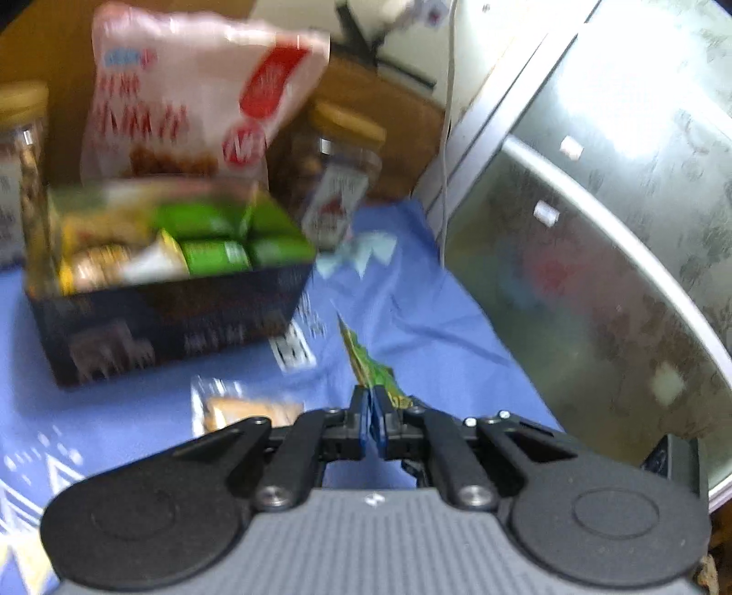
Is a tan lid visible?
Yes
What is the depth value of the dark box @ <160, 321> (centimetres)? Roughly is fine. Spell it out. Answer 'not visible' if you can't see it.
Eighteen centimetres
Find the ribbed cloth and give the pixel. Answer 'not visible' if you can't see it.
not visible
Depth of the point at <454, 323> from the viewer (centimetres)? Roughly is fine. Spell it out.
Forty-two centimetres
